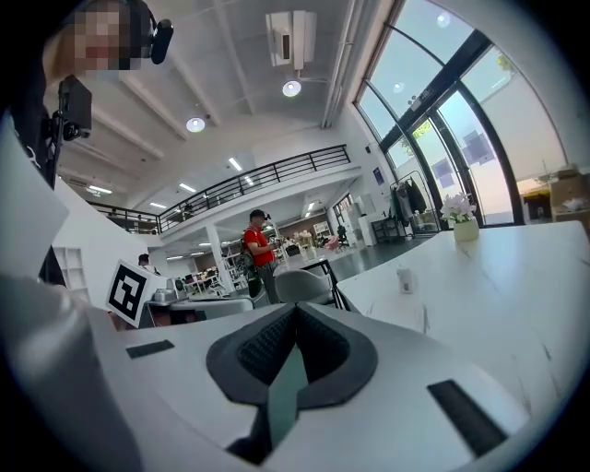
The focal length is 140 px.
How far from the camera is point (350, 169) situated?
4.180 meters

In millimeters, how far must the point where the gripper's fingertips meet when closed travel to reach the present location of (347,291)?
424

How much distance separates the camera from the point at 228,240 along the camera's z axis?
18.706ft

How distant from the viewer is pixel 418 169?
92.86 inches

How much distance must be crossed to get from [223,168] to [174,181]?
2441 mm

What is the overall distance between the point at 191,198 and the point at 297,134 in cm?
472.7

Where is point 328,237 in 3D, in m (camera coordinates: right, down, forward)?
(1.374, 0.133, 6.000)

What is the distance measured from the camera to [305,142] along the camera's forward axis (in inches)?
178.47

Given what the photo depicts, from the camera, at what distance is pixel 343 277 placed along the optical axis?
2.697m

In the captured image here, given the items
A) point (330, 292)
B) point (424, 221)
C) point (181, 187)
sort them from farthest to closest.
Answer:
1. point (181, 187)
2. point (424, 221)
3. point (330, 292)

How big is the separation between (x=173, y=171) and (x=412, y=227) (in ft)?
28.680

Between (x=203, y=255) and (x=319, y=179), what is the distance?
6759 mm

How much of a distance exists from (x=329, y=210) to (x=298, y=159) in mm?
2553

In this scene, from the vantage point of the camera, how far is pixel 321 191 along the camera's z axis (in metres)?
5.384

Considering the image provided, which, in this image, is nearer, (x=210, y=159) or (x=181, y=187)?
(x=210, y=159)

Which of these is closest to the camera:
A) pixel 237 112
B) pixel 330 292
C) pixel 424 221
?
pixel 330 292

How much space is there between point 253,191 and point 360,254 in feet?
12.231

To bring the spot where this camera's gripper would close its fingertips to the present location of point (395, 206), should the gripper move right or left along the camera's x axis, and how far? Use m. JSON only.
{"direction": "right", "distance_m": 2.307}

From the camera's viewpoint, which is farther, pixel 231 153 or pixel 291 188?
pixel 231 153

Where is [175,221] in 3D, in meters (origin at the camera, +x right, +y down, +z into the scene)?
(-4.898, -0.510, 4.553)

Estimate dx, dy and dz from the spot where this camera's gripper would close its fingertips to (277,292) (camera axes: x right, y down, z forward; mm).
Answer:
(-149, 419, 964)

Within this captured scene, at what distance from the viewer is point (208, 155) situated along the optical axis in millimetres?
4524

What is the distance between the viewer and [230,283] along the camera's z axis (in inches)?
158.73

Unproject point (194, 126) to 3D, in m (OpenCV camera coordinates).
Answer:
(-2.881, -3.009, 2.769)

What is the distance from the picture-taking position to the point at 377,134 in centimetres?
312.6

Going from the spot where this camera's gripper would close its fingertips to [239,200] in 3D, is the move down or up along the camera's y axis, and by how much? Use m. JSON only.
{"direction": "up", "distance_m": 1.098}

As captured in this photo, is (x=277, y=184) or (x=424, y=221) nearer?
(x=424, y=221)
